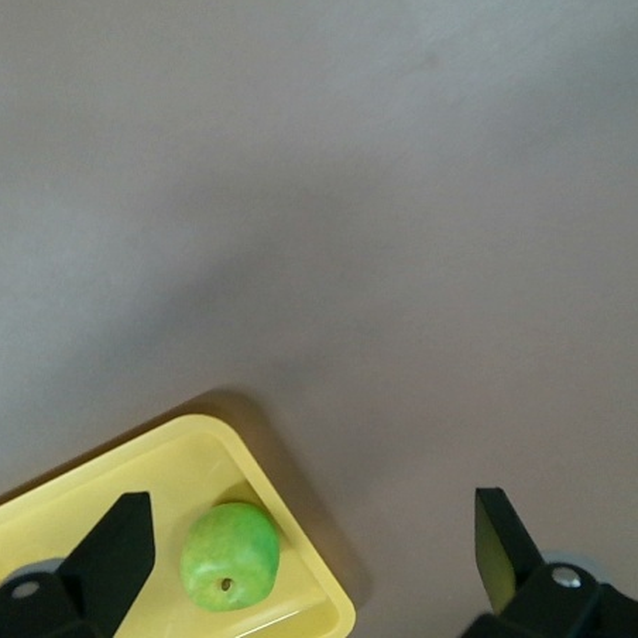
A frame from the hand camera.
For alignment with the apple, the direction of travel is left.
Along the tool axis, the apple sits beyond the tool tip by 23.4 centimeters.
